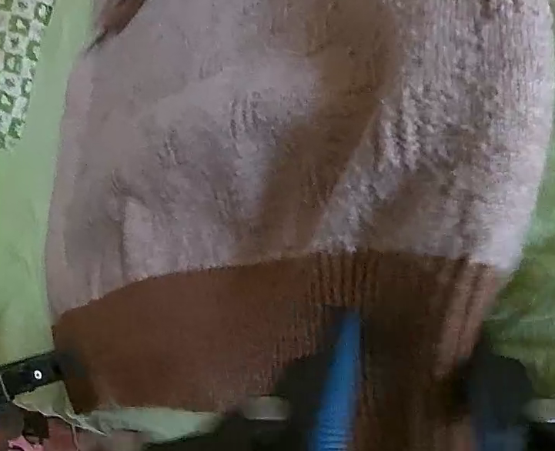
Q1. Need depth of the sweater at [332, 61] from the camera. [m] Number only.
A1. 0.184

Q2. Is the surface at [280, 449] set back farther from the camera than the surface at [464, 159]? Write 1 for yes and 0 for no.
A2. 0

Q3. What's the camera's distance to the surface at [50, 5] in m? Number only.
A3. 0.753

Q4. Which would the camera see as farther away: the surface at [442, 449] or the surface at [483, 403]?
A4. surface at [442, 449]

